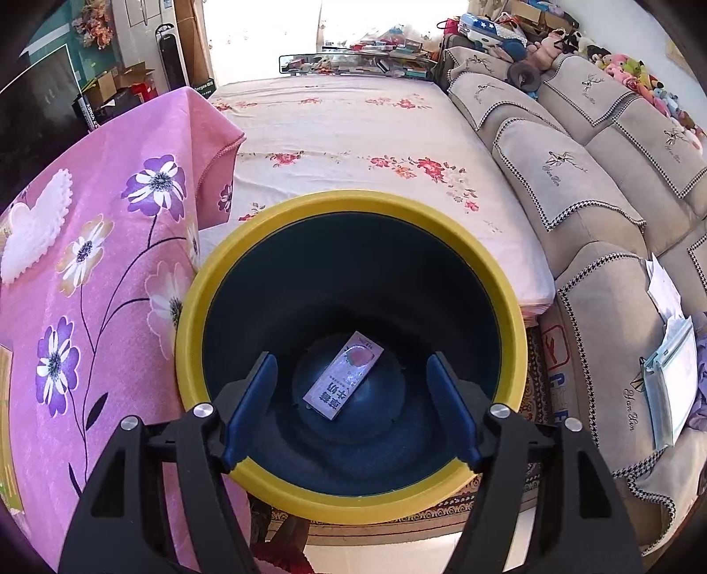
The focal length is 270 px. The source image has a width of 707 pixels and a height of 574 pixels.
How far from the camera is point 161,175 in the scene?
0.165 meters

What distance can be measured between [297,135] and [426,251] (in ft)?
3.784

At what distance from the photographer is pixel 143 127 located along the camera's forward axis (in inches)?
7.59

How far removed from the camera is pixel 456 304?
0.710ft

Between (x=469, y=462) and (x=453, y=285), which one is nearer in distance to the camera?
(x=469, y=462)

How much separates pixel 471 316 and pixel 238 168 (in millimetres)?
1076

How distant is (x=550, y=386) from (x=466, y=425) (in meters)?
0.960

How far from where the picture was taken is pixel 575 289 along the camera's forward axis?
0.594 metres

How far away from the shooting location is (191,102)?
0.228m

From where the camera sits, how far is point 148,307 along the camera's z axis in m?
0.124

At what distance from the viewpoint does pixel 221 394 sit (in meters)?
0.082

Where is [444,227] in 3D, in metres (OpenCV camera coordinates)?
(0.073, -0.049, 0.202)

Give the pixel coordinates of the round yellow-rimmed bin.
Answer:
(283,225)

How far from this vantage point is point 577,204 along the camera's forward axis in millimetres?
601

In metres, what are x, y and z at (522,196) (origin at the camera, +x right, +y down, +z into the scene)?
(0.684, -0.368, 0.880)

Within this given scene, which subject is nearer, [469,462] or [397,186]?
[469,462]

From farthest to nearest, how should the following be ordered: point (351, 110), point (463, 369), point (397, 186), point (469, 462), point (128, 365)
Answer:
point (351, 110) > point (397, 186) > point (463, 369) > point (128, 365) > point (469, 462)

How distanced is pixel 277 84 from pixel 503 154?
162.4 centimetres
